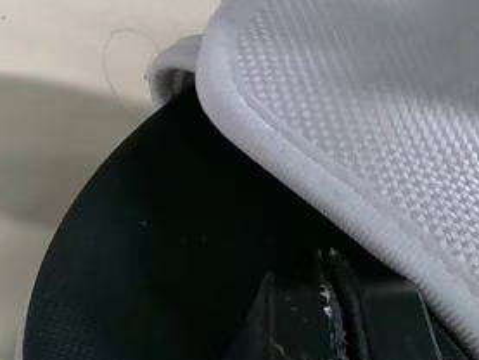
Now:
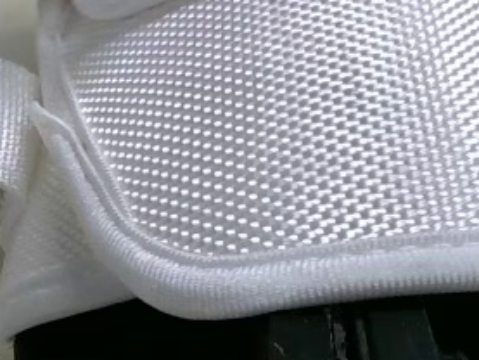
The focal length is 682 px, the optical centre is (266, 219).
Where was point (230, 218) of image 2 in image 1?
moved
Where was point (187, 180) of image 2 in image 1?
moved
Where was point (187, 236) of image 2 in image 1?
moved
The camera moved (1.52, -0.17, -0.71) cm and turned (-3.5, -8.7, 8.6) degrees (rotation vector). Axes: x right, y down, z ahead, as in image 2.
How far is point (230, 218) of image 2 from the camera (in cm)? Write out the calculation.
Match in image 1: it moved, so can't triangulate
Depth ≈ 7.8 cm
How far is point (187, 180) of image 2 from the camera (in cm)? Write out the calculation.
Match in image 1: it moved, so can't triangulate
Depth ≈ 8.4 cm
